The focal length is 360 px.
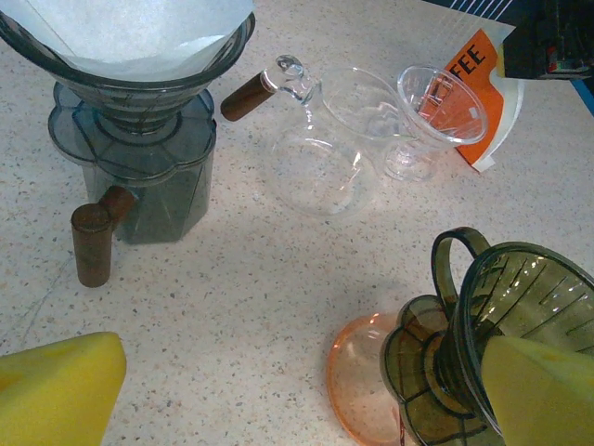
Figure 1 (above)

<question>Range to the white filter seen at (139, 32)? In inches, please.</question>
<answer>7.8</answer>
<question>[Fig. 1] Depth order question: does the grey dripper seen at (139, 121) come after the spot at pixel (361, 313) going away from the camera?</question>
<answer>no</answer>
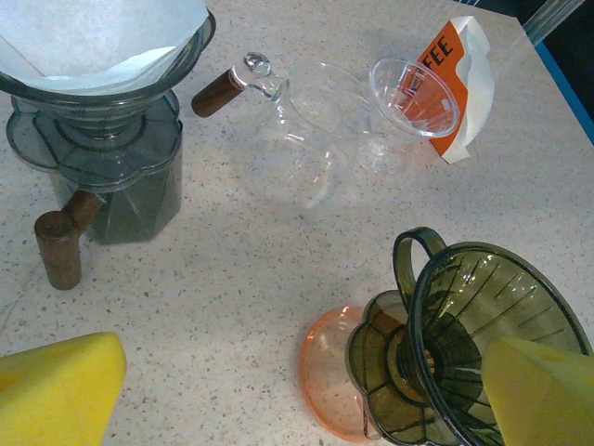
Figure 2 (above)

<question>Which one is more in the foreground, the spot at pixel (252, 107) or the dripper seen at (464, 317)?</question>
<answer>dripper seen at (464, 317)</answer>
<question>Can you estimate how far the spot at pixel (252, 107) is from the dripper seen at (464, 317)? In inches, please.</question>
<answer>11.7</answer>
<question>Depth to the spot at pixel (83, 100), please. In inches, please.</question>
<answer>5.5</answer>
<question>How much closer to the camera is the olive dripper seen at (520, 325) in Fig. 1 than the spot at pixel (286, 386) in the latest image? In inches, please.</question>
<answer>3.2</answer>
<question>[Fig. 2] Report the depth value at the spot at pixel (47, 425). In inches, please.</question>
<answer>2.7</answer>
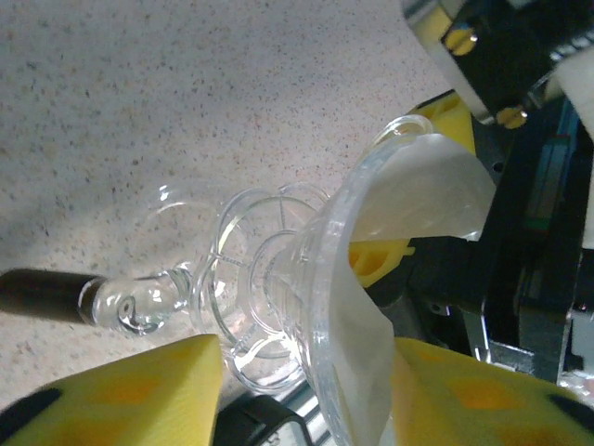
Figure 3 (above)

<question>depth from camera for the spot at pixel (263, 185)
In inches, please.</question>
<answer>11.7</answer>
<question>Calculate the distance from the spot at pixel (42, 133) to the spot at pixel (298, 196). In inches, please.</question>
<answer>7.5</answer>
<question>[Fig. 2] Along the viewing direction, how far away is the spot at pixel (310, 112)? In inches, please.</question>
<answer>16.6</answer>
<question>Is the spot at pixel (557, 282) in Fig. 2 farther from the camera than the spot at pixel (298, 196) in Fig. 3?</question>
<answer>yes</answer>
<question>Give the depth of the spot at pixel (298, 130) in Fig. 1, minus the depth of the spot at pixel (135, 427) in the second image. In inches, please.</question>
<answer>6.1</answer>
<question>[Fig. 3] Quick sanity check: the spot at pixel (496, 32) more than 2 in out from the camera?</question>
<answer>yes</answer>
